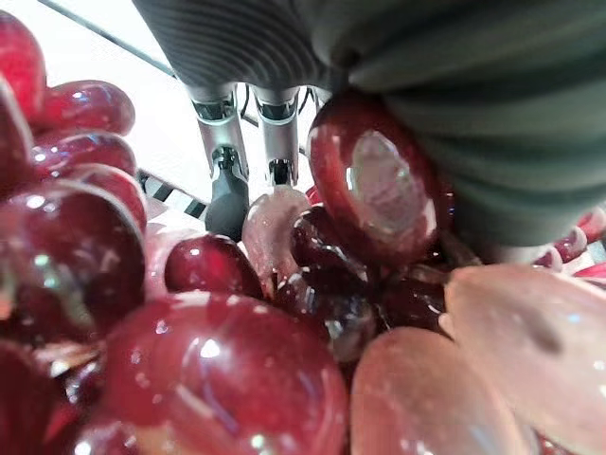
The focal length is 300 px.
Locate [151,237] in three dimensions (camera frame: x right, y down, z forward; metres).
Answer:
(-0.041, -0.002, 0.077)

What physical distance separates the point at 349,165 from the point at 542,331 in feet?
0.15

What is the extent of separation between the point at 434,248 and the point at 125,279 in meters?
0.07

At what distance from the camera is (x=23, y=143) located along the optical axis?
66 mm

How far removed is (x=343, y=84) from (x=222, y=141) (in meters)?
0.06

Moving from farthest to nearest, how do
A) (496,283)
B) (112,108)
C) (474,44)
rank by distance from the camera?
(112,108), (496,283), (474,44)

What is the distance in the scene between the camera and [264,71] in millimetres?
72

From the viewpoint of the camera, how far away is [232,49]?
0.07 m

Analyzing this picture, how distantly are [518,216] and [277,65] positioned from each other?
63 millimetres

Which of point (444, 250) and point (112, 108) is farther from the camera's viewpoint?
point (112, 108)

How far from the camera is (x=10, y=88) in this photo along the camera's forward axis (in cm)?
6.8

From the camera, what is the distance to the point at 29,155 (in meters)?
0.07

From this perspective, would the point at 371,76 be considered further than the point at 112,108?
No

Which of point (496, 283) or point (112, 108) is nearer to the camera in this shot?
point (496, 283)

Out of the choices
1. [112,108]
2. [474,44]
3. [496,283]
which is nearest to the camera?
[474,44]

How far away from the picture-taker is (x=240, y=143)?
120mm

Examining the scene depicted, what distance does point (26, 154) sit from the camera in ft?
0.22

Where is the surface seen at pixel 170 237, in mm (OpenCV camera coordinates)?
(-36, -2, 77)

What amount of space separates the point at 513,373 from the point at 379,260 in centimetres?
3.3

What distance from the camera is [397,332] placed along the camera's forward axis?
0.06 m

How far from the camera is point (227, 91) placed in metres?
0.10

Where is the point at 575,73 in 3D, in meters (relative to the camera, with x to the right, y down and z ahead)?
(0.034, -0.022, 0.038)
